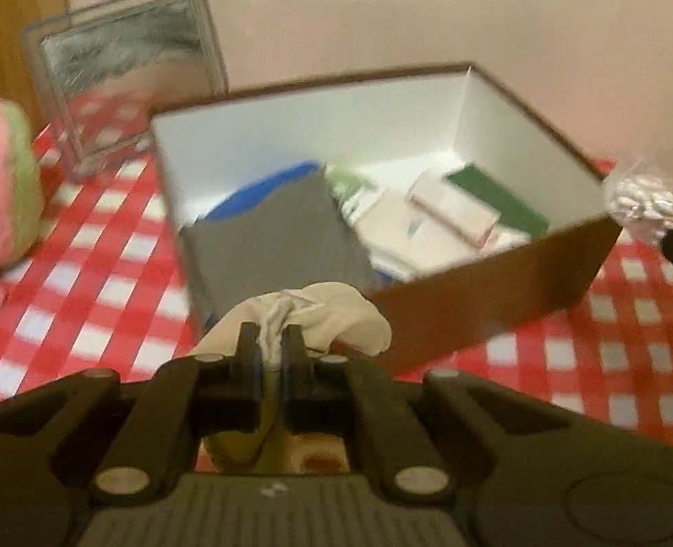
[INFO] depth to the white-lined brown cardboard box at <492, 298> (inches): 13.8
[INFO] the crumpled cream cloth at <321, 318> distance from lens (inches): 5.6
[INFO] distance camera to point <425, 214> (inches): 17.4
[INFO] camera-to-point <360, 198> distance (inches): 18.5
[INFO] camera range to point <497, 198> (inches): 18.8
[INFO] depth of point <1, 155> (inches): 13.3
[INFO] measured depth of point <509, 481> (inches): 2.5
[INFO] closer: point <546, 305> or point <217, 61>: point <546, 305>
